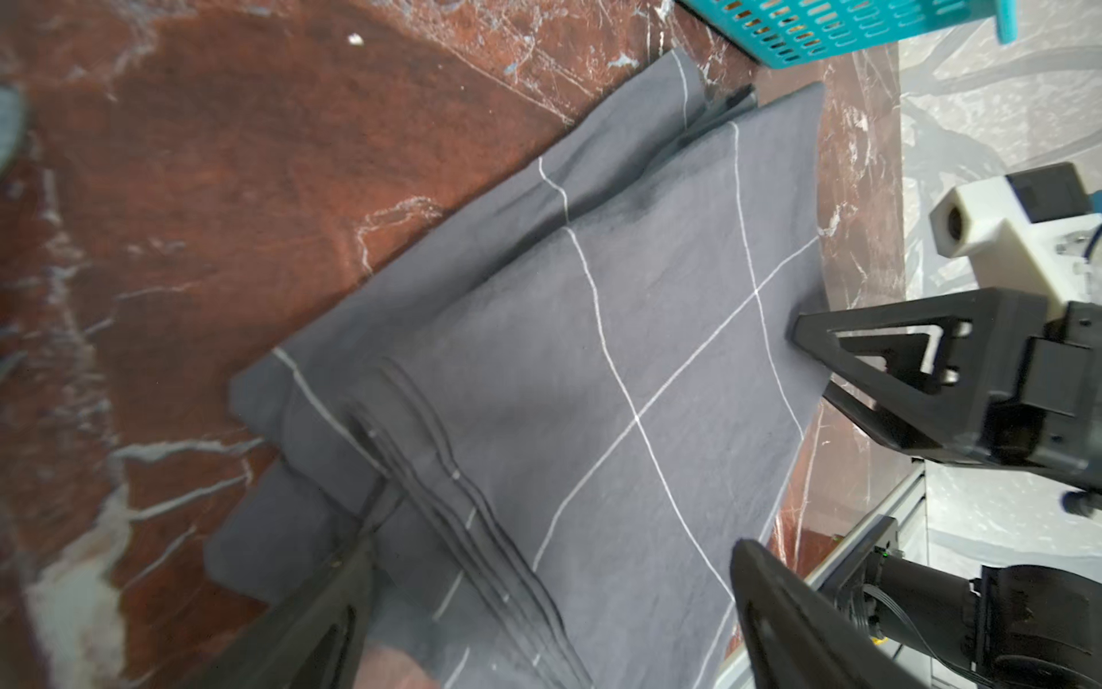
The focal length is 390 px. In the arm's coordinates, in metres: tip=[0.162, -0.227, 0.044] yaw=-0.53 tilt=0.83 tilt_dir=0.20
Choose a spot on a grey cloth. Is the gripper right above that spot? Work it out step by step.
Grey cloth: at (553, 398)
Going straight down, the gripper lands at: (491, 524)
Error right in the image ~ 0.021 m
Error up in the image ~ 0.035 m
Image right, in the arm's axes = (cos(yaw), sin(yaw)) = (cos(-0.53), sin(-0.53)) = (0.863, -0.506)
Image up, in the arm's axes = (-sin(yaw), cos(yaw)) = (0.506, 0.863)
Move = error right * image right + error up * image up = 0.021 * (0.863, -0.506) + 0.035 * (0.506, 0.863) = (0.036, 0.020) m
Goal = tip + move = (0.162, -0.227) + (0.036, 0.020) = (0.198, -0.207) m
Length of the move = sqrt(0.036**2 + 0.020**2) = 0.041 m
Lined up (within 0.02 m)? 0.041 >= 0.02, so no
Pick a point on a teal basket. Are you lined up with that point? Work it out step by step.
Teal basket: at (790, 32)
Going straight down, the gripper lands at: (491, 524)
Error right in the image ~ 0.166 m
Error up in the image ~ 0.212 m
Image right, in the arm's axes = (cos(yaw), sin(yaw)) = (cos(-0.53), sin(-0.53)) = (0.863, -0.506)
Image up, in the arm's axes = (-sin(yaw), cos(yaw)) = (0.506, 0.863)
Move = error right * image right + error up * image up = 0.166 * (0.863, -0.506) + 0.212 * (0.506, 0.863) = (0.251, 0.099) m
Goal = tip + move = (0.162, -0.227) + (0.251, 0.099) = (0.413, -0.128) m
Length of the move = sqrt(0.251**2 + 0.099**2) = 0.270 m
Lined up (within 0.02 m)? 0.270 >= 0.02, so no
